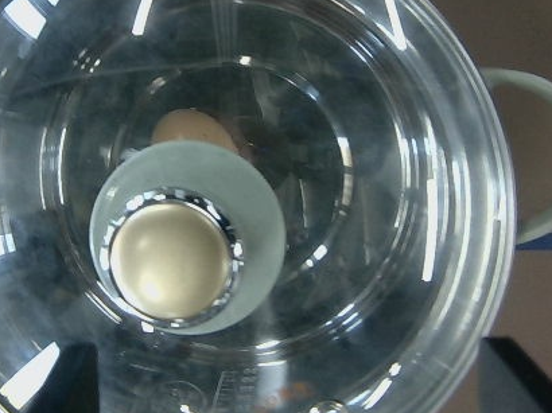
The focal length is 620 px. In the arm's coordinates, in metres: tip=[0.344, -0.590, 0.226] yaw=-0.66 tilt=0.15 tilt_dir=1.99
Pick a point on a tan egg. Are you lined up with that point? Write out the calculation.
Tan egg: pixel (181, 124)
Where the gripper would land: (303, 226)
Gap right in the image: about -0.058 m
Gap up in the image: about 0.056 m
Image right, in the arm's axes = (cos(yaw), sin(yaw)) = (cos(-0.66), sin(-0.66)) = (0.790, -0.613)
Image up, in the arm's axes = (-sin(yaw), cos(yaw)) = (0.613, 0.790)
Move = gap right * image right + gap up * image up = -0.058 * (0.790, -0.613) + 0.056 * (0.613, 0.790) = (-0.011, 0.080) m
Goal = tip + move = (0.344, -0.590) + (-0.011, 0.080) = (0.333, -0.510) m
Distance to move = sqrt((-0.011)^2 + 0.080^2) = 0.081 m
Lined up (within 0.02 m)? 0.081 >= 0.02, so no
